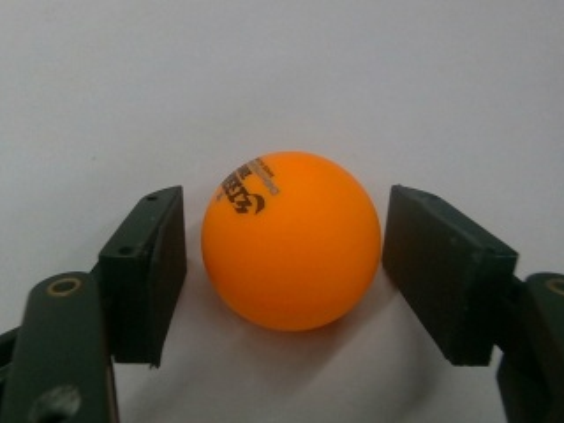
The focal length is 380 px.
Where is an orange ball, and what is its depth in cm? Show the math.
Location: (291, 240)
Opposite edges: (201, 241), (379, 241)
Apparent size = 379 - 201 = 178 px
Actual size ≈ 3.6 cm
Depth = focal length × actual size / apparent size = 380 × 3.6 / 178 = 7.7 cm
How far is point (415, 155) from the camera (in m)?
0.125
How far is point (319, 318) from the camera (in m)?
0.079
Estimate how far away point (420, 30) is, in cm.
15.5
